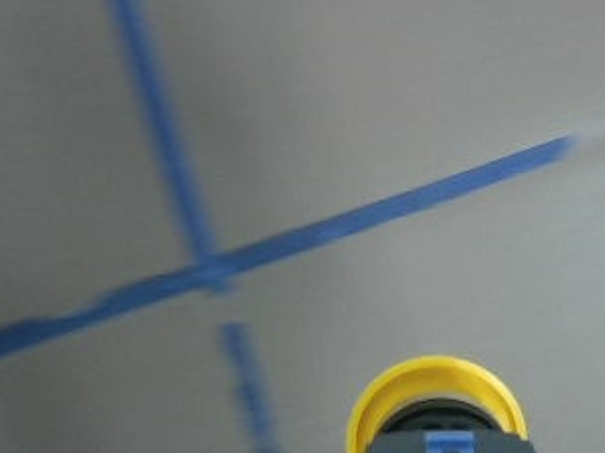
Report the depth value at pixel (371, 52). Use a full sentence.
Pixel (371, 52) appears at a camera distance of 15.9 inches.
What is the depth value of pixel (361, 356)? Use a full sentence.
Pixel (361, 356) sits 15.2 inches from the camera.
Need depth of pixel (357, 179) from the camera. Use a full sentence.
Relative to the camera, pixel (357, 179) sits at a depth of 15.5 inches.
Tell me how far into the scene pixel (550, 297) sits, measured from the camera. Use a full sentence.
Pixel (550, 297) has a depth from the camera of 16.7 inches.
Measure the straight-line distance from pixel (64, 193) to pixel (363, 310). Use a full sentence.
The actual distance between pixel (64, 193) and pixel (363, 310) is close to 5.1 inches.
